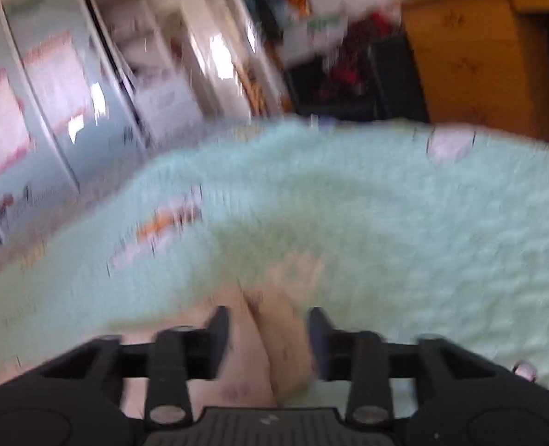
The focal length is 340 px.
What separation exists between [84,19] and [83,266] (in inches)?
86.12

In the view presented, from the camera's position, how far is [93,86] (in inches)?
75.21

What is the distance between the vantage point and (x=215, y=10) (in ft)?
8.336

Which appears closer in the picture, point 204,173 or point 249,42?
point 204,173

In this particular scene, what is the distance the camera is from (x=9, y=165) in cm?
176.4

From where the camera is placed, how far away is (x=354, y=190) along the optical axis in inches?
11.27

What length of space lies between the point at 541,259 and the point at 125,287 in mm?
331

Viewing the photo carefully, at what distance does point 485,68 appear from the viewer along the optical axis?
73.5 centimetres

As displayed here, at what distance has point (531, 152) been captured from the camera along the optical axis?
0.207m

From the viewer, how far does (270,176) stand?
394mm

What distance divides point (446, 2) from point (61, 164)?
7.363ft

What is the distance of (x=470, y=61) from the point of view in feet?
2.520

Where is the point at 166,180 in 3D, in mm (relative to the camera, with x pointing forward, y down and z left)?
(638, -83, 206)

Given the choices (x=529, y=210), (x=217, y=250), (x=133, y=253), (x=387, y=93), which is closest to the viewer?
(x=529, y=210)

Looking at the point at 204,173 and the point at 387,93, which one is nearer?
the point at 204,173

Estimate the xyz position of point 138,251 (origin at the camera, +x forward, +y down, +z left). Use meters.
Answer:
(0.377, 0.032, 0.157)

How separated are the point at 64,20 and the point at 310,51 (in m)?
1.721

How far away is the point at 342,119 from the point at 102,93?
1.613m

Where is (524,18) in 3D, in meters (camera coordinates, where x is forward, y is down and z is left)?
(0.573, -0.517, -0.622)

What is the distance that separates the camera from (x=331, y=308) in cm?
18.6

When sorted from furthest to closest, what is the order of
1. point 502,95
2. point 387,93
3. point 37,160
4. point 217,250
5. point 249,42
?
point 249,42
point 37,160
point 387,93
point 502,95
point 217,250

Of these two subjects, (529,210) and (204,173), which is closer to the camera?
(529,210)

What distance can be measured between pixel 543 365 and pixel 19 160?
2.504 meters
